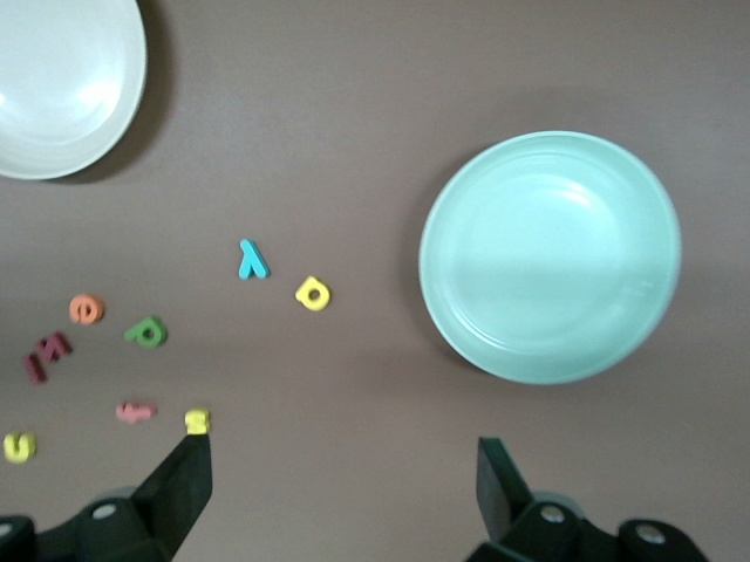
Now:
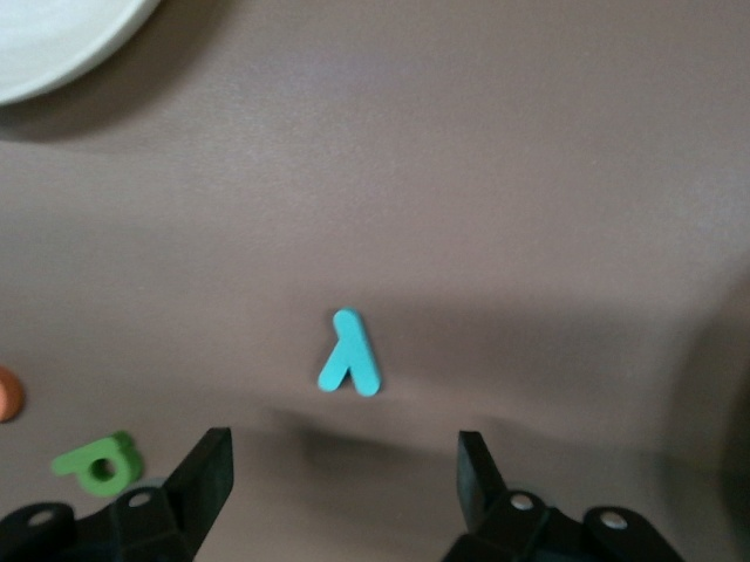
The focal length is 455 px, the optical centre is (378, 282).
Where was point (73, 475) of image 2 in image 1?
[135, 339]
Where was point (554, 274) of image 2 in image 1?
[336, 209]
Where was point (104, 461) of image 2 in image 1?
[149, 330]
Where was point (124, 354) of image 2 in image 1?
[148, 278]
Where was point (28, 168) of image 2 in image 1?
[86, 196]
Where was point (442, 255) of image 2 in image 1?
[284, 208]
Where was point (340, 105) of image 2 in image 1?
[226, 146]
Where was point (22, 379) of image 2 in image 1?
[102, 299]
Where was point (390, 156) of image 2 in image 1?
[253, 166]
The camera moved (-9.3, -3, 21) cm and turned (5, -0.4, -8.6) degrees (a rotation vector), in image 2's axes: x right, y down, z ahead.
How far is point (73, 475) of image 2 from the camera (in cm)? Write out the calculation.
In image 1: (135, 339)
Lens distortion: small
Without the rotation = (135, 339) rotated by (-5, 0.4, 8.6) degrees = (128, 342)
Parallax in y = 342 - 475 = -133 px
Pixels from centre = 342 - 282 = 60 px
Depth = (focal length * move down - pixels from centre * move ahead) / parallax = (455 * (-3) - 60 * 21) / (-133) = (-1365 - 1260) / (-133) = -2625 / (-133) = 19.7 cm
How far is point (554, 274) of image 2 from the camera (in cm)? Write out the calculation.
In image 1: (336, 209)
Lens distortion: small
Without the rotation = (336, 209) rotated by (-5, 0.4, 8.6) degrees = (348, 244)
Parallax in x = 348 - 554 = -206 px
Pixels from centre = 348 - 378 = -30 px
Depth = (focal length * move right - pixels from centre * move ahead) / parallax = (455 * (-9.3) - (-30) * 21) / (-206) = (-4231.5 - (-630)) / (-206) = -3601.5 / (-206) = 17.5 cm
